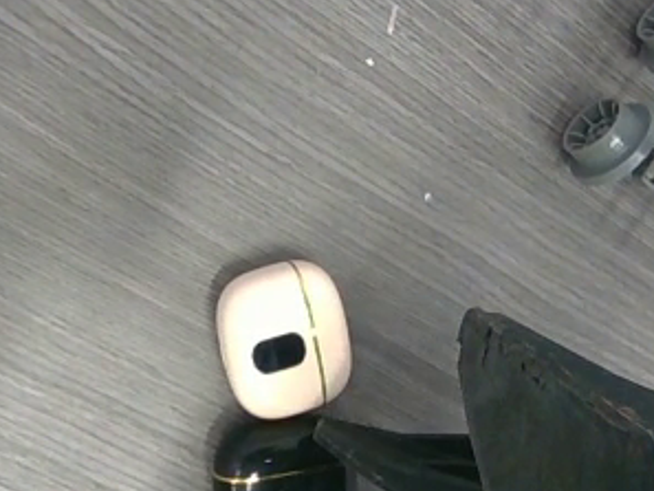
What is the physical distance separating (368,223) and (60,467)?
0.14 m

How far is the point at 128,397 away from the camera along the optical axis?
301 mm

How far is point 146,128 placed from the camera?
289 mm

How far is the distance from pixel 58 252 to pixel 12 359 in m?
0.04

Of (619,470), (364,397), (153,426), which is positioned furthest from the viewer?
(364,397)

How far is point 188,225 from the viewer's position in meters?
0.30

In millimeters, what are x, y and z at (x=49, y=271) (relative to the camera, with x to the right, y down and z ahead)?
(-94, 9, 284)

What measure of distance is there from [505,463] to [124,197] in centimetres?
19.3

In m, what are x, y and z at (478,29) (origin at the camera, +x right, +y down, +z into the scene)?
(0.056, -0.081, 0.331)

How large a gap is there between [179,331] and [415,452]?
9.0 centimetres

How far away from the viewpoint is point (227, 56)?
29.6 centimetres

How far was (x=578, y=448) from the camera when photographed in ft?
0.34

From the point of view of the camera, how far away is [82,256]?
0.29m

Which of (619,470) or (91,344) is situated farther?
(91,344)

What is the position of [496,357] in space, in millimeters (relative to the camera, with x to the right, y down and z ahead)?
(25, 16, 132)

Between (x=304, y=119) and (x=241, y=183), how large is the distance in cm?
3.3

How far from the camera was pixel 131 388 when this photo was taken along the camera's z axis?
30.0 cm

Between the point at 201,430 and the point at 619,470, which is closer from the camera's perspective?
the point at 619,470

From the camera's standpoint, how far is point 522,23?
338 mm

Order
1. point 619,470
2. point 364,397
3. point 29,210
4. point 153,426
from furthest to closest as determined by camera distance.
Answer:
point 364,397 → point 153,426 → point 29,210 → point 619,470

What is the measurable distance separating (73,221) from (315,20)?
0.11 metres

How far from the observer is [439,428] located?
351 millimetres
